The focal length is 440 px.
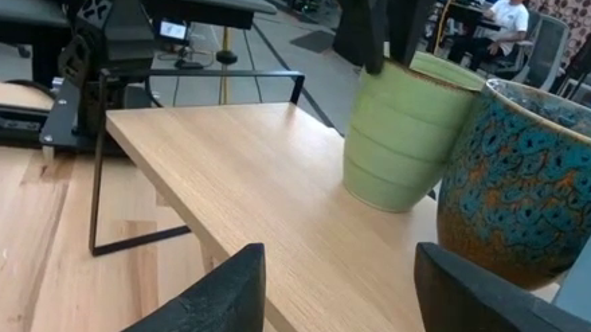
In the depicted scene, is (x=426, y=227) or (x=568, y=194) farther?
(x=426, y=227)

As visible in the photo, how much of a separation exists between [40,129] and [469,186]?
507 mm

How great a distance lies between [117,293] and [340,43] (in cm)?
27.8

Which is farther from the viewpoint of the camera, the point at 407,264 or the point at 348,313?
the point at 407,264

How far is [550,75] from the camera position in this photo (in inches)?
113.37

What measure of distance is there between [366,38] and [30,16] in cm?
71.0

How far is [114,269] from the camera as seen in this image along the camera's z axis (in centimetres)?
39.7

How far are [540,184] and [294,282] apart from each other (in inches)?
5.23

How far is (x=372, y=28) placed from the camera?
0.267 m

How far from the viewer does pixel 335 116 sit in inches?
129.75

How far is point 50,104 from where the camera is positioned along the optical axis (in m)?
0.624

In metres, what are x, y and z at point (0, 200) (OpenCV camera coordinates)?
(-0.294, 0.035, 0.436)

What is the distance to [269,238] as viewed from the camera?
25.7cm

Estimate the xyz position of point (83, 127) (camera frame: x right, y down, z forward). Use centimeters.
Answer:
(-25.5, -4.7, 53.1)

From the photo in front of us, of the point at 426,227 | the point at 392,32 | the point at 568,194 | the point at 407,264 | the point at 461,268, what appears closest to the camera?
the point at 461,268

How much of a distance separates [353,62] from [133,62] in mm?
309

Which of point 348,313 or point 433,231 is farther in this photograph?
point 433,231

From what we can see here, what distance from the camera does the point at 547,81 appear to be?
9.517 ft

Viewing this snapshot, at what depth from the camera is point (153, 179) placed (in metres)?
0.291

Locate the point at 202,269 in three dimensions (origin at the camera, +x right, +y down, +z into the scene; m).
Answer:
(-0.092, 0.102, 0.426)

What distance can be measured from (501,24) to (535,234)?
13.565 feet

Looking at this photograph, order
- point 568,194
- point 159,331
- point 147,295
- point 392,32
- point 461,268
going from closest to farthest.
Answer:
point 159,331
point 461,268
point 568,194
point 392,32
point 147,295

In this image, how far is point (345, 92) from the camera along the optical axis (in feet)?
12.737
